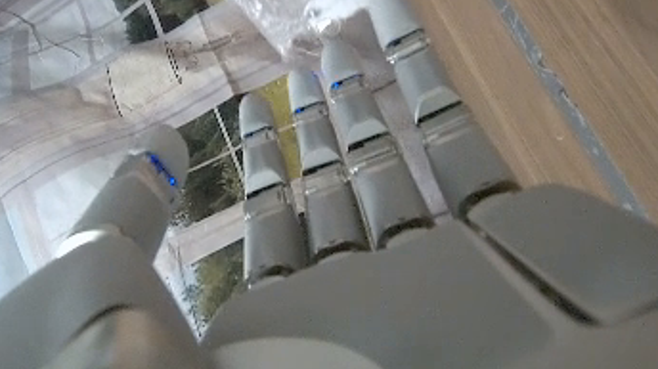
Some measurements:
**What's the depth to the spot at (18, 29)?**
Approx. 734 millimeters.

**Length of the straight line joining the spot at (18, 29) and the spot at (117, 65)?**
Approx. 272 millimeters.

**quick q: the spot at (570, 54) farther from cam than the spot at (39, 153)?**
No.

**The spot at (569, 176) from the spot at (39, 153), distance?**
Approx. 658 millimeters.

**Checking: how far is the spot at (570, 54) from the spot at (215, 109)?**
Approx. 454 millimeters.

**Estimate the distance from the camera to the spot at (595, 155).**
Approx. 312 millimeters.

